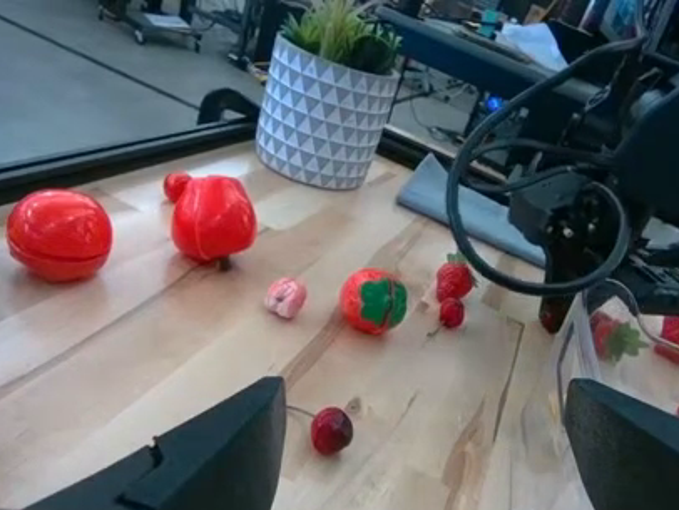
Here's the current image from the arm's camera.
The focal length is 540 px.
The pink ball, left or right of the fingertips, and how much? Use millimetres. Answer: Left 69 mm.
tcp to the pink ball along the approach axis, how far
Use millimetres. Answer: 225 mm.
